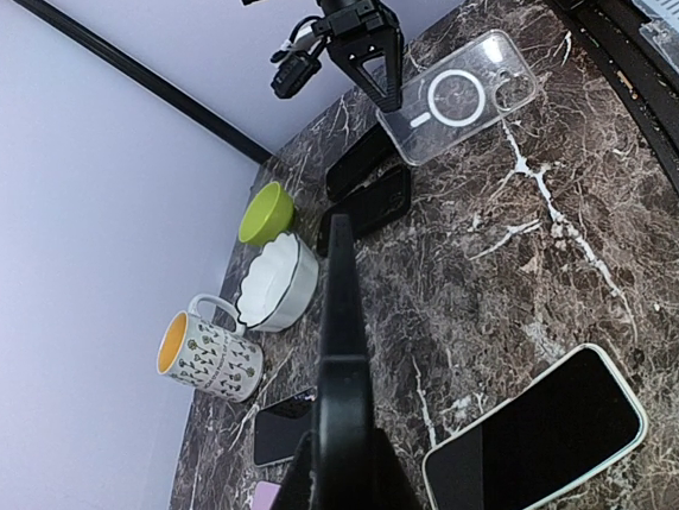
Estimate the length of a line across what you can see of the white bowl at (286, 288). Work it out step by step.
True span ≈ 12.5 cm
Edge pixels: (257, 331), (300, 240)
Span in pixels = √((300 − 257)² + (331 − 240)²) = 101 px
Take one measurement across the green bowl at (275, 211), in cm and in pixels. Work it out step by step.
True span ≈ 9.6 cm
Edge pixels: (255, 244), (282, 189)
Span in pixels = √((282 − 255)² + (244 − 189)²) = 61 px
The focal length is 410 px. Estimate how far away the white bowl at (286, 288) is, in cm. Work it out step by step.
Depth = focal length × true span / span in pixels = 410 × 12.5 / 101 = 50.7 cm
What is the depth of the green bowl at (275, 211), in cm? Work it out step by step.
Depth = focal length × true span / span in pixels = 410 × 9.6 / 61 = 64.5 cm
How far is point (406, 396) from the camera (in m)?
0.317
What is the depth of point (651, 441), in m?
0.159
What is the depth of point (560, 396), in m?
0.209
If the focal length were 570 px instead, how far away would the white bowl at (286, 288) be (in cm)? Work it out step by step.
Depth = focal length × true span / span in pixels = 570 × 12.5 / 101 = 70.5 cm
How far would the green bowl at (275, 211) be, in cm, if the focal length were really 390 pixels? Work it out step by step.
Depth = focal length × true span / span in pixels = 390 × 9.6 / 61 = 61.4 cm
